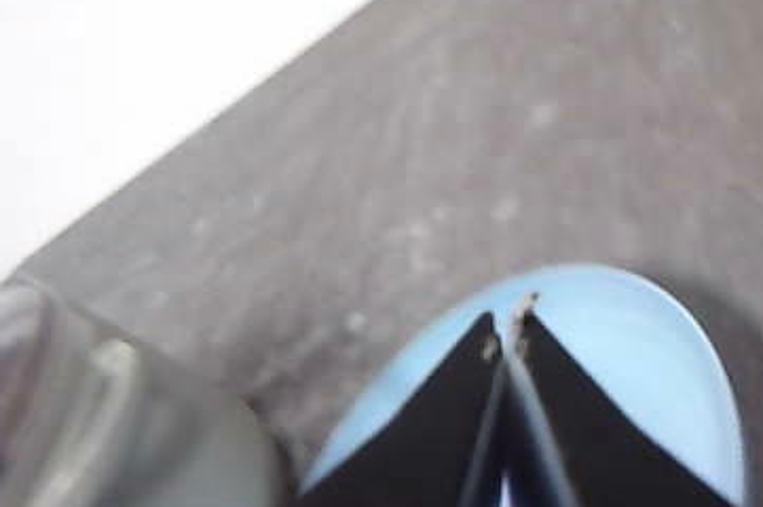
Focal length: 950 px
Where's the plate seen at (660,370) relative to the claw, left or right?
Right, that's it.

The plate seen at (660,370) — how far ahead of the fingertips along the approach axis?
160mm.

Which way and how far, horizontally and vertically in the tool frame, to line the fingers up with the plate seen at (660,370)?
The gripper should go 53mm to the right and 114mm down.

